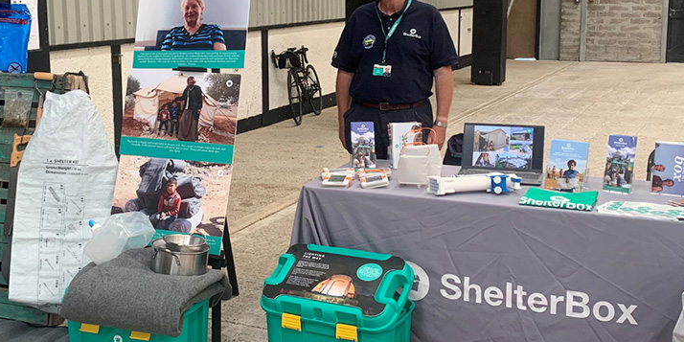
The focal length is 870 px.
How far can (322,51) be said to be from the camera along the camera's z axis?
35.0 ft

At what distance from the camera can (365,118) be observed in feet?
13.4

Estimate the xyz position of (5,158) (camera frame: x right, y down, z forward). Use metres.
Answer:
(-1.48, -0.05, 3.73)

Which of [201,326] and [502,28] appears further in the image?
[502,28]

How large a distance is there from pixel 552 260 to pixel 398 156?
2.65 feet

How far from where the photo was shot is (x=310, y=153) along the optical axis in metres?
7.82

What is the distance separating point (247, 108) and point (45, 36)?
16.1ft

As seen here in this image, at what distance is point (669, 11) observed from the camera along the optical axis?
57.6 ft

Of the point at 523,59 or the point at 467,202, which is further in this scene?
the point at 523,59

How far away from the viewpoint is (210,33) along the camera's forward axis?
3.58m

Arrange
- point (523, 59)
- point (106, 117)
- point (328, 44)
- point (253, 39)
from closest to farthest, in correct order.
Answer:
point (106, 117), point (253, 39), point (328, 44), point (523, 59)

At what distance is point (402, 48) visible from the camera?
13.0ft

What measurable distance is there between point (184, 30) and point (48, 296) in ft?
4.09

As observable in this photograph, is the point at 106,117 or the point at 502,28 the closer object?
the point at 106,117

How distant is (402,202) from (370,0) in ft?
18.7

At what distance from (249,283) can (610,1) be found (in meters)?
15.5

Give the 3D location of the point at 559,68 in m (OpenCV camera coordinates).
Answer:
(4.15, -1.96, 16.82)

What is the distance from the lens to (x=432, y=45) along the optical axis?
157 inches

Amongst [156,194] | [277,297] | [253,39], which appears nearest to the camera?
[277,297]

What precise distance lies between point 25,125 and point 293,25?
6398 mm

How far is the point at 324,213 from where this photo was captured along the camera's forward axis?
3.32 m

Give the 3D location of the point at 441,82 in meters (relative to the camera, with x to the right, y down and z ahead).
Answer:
(0.46, -0.41, 4.05)

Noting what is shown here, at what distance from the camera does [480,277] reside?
10.2 ft
